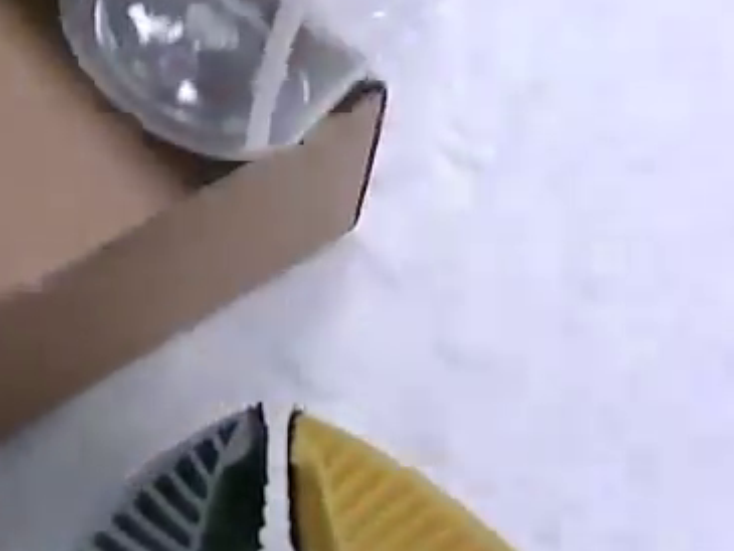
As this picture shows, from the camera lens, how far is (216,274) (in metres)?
0.242

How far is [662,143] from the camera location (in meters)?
0.304

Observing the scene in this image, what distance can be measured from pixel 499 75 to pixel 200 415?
16.2 cm

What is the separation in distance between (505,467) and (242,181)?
0.321 ft

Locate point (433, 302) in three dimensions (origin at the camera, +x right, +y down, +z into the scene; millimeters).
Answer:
(19, 8, 260)

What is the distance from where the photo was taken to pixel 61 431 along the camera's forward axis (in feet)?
0.755

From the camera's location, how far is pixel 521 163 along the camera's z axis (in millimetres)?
294

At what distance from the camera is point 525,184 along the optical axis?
0.949 feet

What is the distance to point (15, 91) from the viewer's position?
0.295 meters

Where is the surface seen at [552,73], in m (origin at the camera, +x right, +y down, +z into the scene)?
(0.065, -0.071, 0.320)

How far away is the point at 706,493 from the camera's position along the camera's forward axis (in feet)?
0.769

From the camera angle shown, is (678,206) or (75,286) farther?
(678,206)

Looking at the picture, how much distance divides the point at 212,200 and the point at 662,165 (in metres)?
0.157

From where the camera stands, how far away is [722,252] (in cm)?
28.0

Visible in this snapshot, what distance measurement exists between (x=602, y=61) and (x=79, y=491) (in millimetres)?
227

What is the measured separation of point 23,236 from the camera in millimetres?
264

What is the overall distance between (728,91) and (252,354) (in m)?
0.196

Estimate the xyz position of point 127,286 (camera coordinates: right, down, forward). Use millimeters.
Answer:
(-59, 3, 220)

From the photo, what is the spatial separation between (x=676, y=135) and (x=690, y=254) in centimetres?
5.0
